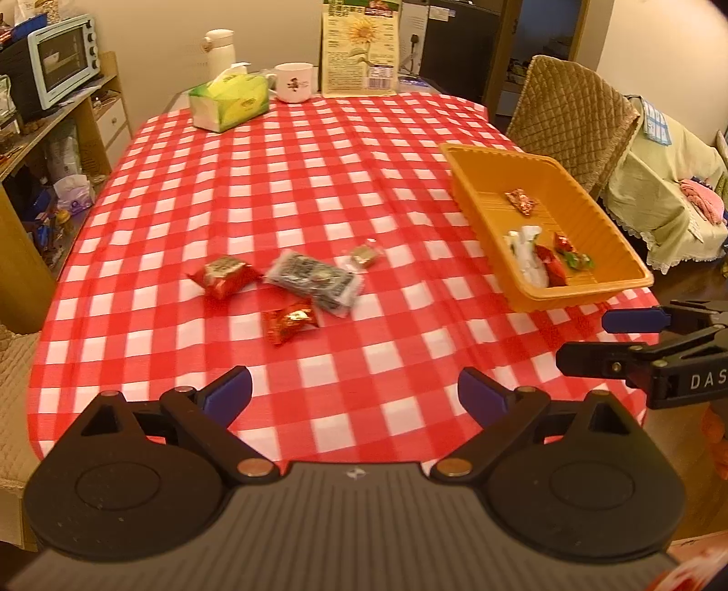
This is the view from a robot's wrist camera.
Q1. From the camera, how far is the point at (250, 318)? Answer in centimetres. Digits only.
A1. 30.3

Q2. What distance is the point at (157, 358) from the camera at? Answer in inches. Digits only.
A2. 10.5

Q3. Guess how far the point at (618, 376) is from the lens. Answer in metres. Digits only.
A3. 0.132

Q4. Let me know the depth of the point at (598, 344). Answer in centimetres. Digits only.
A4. 14.5

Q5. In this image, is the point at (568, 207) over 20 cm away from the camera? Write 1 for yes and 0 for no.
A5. 1

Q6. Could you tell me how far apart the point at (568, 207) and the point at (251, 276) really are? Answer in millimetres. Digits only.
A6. 443

